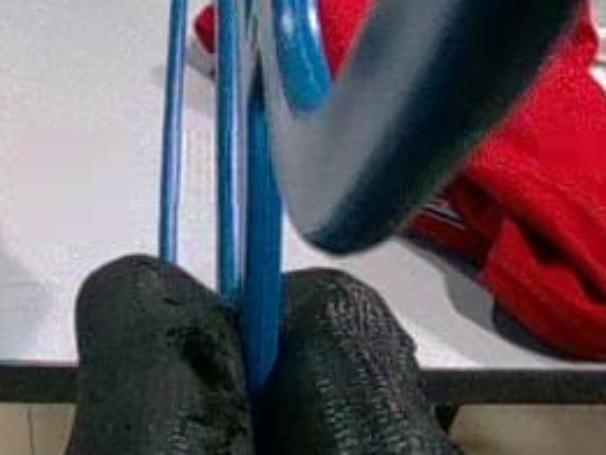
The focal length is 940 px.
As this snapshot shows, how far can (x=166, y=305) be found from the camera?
7.8 cm

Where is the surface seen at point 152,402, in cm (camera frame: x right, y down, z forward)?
(-1.1, 1.3, 6.6)

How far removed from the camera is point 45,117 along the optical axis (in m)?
0.402

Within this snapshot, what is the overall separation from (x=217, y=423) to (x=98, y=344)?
0.015 metres

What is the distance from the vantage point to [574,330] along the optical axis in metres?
0.326

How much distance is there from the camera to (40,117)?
400mm

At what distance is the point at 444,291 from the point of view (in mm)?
352

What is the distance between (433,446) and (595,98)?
1.312ft

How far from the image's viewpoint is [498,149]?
37.1 cm

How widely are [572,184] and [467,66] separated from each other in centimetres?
32.2

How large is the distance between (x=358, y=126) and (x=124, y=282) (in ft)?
0.106

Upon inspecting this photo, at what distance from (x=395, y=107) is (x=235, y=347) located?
2.9cm

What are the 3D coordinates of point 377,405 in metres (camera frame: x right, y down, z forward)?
(0.005, 0.013, 0.071)

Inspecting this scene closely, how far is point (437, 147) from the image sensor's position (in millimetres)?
58

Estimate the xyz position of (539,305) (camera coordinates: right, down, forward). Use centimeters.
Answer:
(7.8, 2.6, 32.9)

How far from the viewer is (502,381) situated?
0.320 m

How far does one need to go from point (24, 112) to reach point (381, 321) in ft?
1.144

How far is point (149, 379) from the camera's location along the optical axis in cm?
6.9
